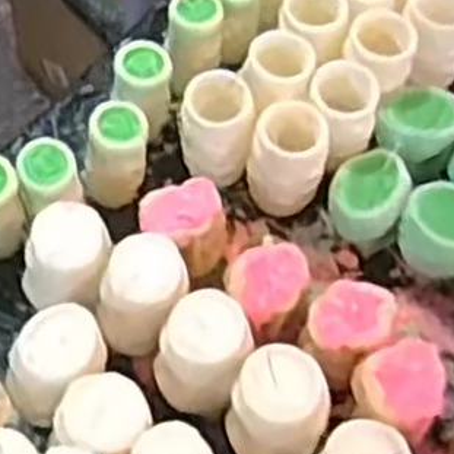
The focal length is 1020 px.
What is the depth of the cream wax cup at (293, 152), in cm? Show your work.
Edges: (301, 99), (276, 218)
True size ~ 10.6 cm
Size in pixels = sqrt((301 - 276)**2 + (218 - 99)**2) = 122 px
Depth = focal length * true size / size in pixels = 1020 * 10.6 / 122 = 88.6 cm
